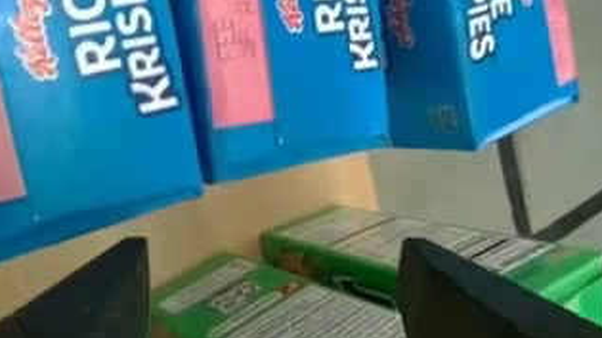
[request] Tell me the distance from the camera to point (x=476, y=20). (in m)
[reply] Around 0.143 m.
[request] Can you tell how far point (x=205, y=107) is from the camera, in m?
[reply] Around 0.104 m.
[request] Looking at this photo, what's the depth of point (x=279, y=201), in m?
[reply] Around 0.261 m.
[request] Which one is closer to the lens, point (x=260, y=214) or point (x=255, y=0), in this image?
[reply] Point (x=255, y=0).
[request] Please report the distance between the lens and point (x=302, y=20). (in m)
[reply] Around 0.114 m.
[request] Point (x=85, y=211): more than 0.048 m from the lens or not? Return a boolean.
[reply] True
